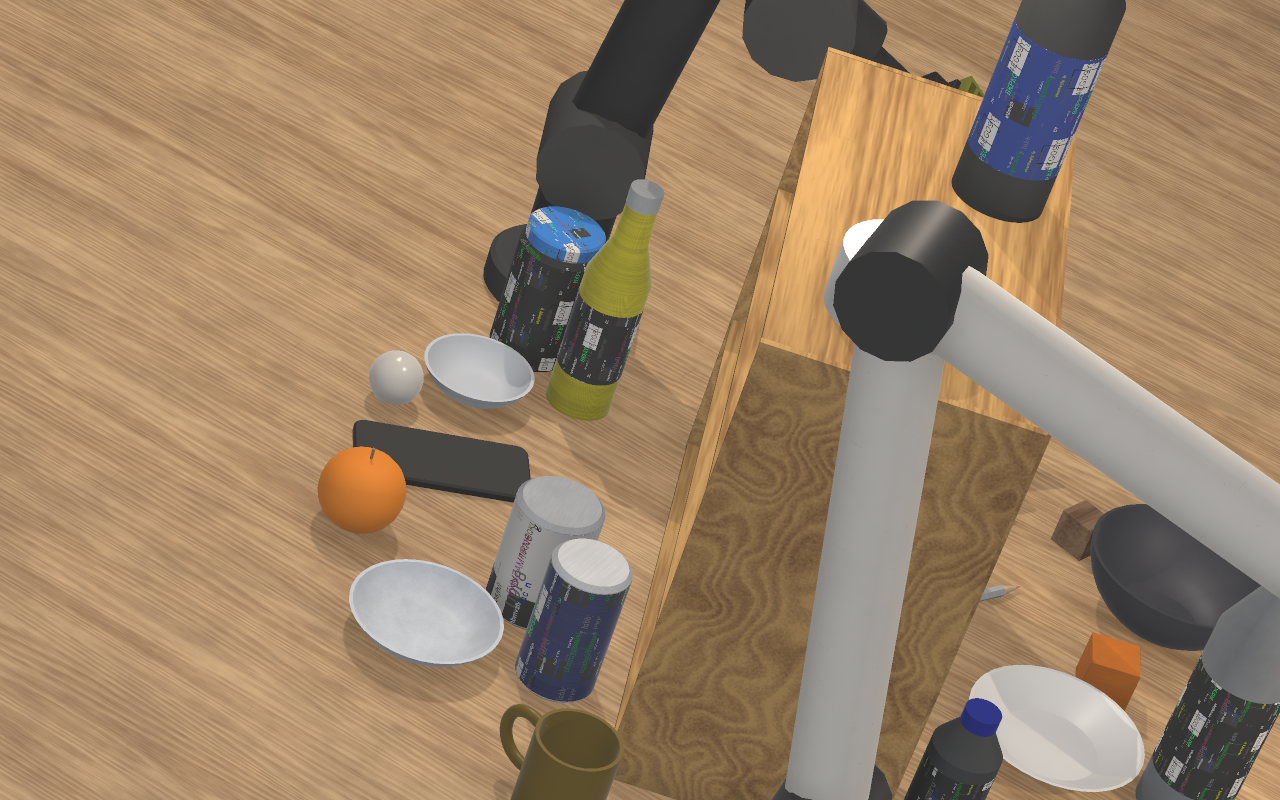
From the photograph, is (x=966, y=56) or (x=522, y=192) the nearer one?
(x=522, y=192)

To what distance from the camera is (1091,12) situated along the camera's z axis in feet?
7.97

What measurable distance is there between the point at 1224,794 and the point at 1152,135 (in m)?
1.21

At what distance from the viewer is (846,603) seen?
212.8 cm

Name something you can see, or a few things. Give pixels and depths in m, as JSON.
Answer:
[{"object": "bottle", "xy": [607, 312], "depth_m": 2.839}, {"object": "plate", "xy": [1062, 728], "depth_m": 2.728}]

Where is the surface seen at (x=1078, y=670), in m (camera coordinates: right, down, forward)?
(0.378, 0.233, 2.794)

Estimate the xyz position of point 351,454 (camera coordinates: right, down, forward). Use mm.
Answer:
(-236, 45, 2658)

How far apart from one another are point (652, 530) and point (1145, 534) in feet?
1.54

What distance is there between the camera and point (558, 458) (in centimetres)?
284.7

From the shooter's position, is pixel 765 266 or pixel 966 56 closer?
pixel 765 266

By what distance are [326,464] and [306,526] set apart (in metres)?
0.05

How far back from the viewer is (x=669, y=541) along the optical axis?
2783mm

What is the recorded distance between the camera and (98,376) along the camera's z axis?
9.046 ft

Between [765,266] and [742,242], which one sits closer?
[765,266]

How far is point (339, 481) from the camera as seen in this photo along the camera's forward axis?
2.64m

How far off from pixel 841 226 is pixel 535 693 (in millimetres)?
449

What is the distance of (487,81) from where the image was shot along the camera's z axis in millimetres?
3352

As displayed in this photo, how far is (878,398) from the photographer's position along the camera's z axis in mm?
2049
